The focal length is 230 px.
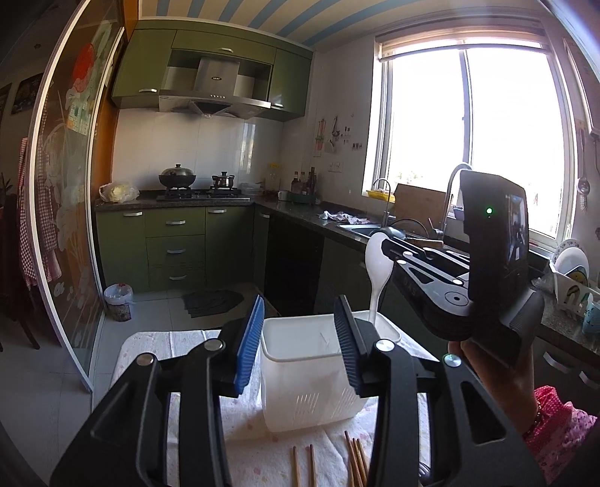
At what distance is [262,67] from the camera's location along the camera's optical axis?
1666 mm

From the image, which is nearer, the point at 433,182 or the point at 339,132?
the point at 433,182

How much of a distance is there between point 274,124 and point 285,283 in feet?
5.659

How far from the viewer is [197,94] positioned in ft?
4.487

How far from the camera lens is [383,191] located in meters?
1.497

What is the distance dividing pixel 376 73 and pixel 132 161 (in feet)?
7.177

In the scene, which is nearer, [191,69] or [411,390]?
[411,390]

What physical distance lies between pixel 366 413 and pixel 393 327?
159 millimetres

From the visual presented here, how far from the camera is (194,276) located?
1.731 meters

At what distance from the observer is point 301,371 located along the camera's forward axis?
186 millimetres

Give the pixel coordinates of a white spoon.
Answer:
[378, 267]

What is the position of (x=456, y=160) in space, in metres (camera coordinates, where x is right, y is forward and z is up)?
(0.955, 1.079, 0.509)

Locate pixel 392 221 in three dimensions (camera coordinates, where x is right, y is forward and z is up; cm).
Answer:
(55.4, 126.7, 14.0)

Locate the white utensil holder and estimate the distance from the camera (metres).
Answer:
(311,378), 0.193 metres

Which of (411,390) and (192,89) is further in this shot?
(192,89)

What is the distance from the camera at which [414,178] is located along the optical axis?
4.468 ft

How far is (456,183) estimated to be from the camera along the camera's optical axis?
1.075 metres

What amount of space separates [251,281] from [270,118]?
167.0cm

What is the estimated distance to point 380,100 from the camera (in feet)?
4.700

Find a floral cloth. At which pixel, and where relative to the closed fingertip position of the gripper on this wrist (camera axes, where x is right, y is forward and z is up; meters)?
(149, 345), offset (-0.273, 0.202, -0.150)
